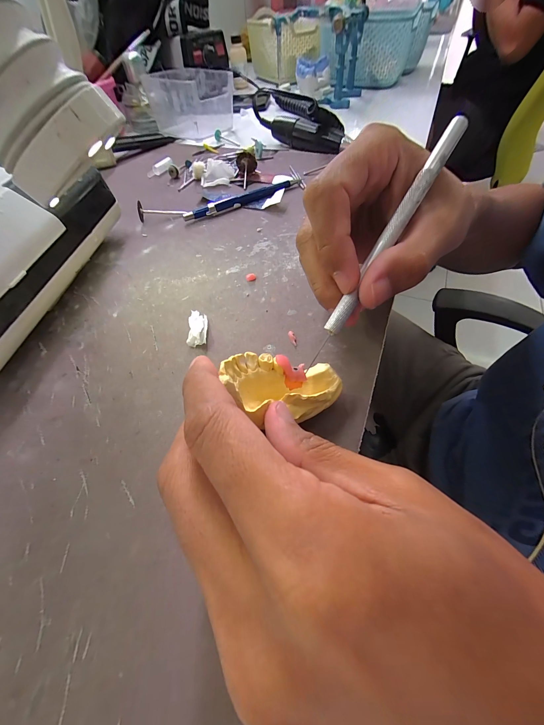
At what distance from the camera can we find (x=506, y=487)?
26.3 cm

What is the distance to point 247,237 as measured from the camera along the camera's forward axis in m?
0.239

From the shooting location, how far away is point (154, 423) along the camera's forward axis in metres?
0.145

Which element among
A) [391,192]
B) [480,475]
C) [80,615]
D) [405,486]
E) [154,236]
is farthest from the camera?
[480,475]

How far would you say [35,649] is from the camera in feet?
0.319

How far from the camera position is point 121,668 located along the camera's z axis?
93 millimetres

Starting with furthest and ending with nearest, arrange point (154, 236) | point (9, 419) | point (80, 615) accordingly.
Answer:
point (154, 236) → point (9, 419) → point (80, 615)

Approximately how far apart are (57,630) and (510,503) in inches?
13.40

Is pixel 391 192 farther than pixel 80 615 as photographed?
Yes

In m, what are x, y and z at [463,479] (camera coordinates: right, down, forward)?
(0.226, 0.138, 0.308)

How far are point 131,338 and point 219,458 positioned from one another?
14.8cm

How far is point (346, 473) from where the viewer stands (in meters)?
0.089

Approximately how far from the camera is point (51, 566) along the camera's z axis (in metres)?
0.111

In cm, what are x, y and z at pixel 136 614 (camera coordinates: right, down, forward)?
(-5.2, 9.7, 10.1)

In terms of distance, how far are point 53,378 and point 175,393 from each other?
8.2 cm

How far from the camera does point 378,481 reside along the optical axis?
0.085 m

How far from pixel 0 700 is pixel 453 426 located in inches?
17.80

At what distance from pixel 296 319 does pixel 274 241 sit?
9.6 centimetres

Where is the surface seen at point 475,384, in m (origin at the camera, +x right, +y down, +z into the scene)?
(0.338, 0.036, 0.434)

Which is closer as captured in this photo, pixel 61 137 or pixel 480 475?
pixel 61 137

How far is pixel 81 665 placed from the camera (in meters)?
0.094

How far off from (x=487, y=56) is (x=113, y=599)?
1562mm

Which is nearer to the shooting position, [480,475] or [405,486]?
[405,486]
